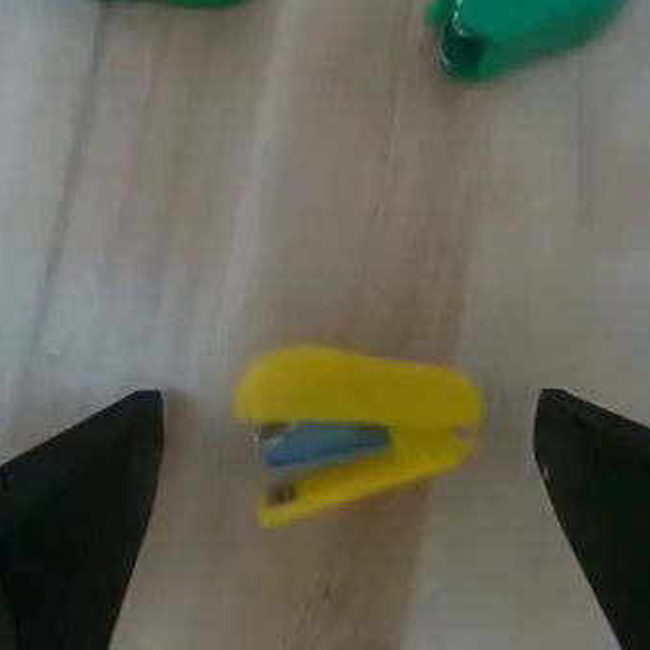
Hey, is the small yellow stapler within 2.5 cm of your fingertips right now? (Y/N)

Y

